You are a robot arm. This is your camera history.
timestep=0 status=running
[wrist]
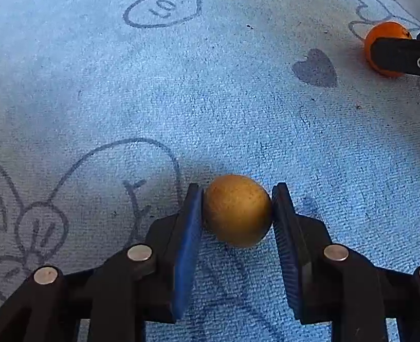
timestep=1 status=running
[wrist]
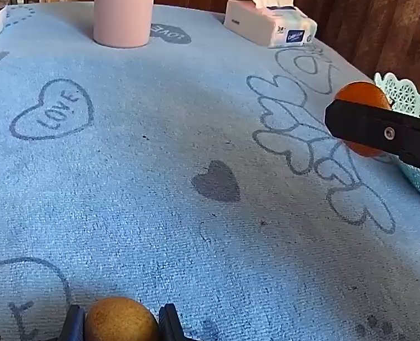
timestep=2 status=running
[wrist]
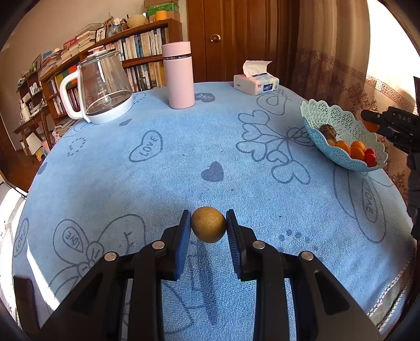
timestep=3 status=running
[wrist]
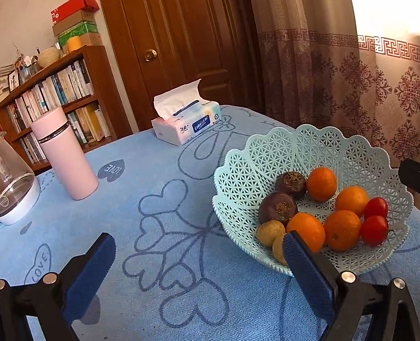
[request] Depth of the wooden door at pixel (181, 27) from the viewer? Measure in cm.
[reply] 95.4 cm
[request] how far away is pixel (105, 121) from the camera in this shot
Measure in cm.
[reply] 103.1 cm
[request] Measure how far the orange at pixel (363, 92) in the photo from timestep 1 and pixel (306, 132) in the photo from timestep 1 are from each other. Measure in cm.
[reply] 13.2 cm
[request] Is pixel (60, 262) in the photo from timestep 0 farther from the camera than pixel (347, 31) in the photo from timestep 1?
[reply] nope
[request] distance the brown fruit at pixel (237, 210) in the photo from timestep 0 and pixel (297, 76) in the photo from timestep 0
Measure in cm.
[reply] 10.9 cm
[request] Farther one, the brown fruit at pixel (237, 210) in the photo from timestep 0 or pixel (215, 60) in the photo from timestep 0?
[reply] pixel (215, 60) in the photo from timestep 0
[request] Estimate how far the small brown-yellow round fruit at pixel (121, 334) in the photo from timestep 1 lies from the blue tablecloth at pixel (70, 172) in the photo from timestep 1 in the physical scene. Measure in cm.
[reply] 11.2 cm
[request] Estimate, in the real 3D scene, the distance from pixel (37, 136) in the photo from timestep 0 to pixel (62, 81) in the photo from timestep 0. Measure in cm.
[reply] 4.0 cm
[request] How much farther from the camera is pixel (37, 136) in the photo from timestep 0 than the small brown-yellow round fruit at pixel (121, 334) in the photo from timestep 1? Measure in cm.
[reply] 5.1 cm
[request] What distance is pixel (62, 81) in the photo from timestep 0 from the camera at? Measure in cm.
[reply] 17.0 cm
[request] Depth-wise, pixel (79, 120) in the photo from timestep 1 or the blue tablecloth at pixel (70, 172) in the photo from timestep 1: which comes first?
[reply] the blue tablecloth at pixel (70, 172) in the photo from timestep 1
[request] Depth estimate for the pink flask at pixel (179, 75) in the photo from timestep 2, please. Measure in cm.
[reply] 30.3 cm
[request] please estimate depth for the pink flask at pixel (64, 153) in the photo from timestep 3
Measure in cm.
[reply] 28.1 cm
